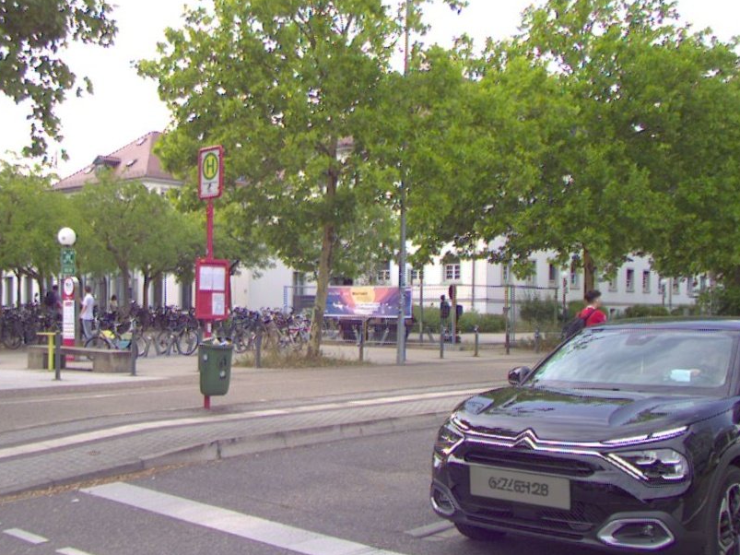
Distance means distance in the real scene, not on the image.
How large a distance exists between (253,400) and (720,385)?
7410 mm

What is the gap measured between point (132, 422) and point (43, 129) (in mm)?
4290

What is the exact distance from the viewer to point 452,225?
29413mm

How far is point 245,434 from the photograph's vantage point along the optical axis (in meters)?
9.53

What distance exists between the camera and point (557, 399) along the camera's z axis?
595 cm

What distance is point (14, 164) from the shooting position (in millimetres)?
27385

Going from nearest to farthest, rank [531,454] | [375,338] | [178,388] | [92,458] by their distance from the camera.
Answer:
[531,454] < [92,458] < [178,388] < [375,338]

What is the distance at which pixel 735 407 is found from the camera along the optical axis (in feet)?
19.4

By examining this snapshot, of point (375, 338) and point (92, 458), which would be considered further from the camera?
point (375, 338)

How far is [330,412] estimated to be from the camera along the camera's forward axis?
11.4 meters

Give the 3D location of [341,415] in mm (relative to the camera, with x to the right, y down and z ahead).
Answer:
(-365, 1629, 11281)

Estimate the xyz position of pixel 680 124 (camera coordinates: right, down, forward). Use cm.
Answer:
(902, -433, 2944)

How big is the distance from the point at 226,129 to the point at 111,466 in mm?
9438

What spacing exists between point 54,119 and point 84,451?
513 cm

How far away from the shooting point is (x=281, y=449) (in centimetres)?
972

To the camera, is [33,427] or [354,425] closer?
[33,427]

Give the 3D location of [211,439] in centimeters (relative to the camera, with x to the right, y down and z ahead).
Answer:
(-161, 158, 914)

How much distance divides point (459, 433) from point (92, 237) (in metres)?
24.3

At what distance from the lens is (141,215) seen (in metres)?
31.1

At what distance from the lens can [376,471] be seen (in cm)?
880

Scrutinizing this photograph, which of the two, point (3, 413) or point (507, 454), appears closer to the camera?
point (507, 454)

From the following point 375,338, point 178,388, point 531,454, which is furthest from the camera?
point 375,338

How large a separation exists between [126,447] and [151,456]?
452 mm
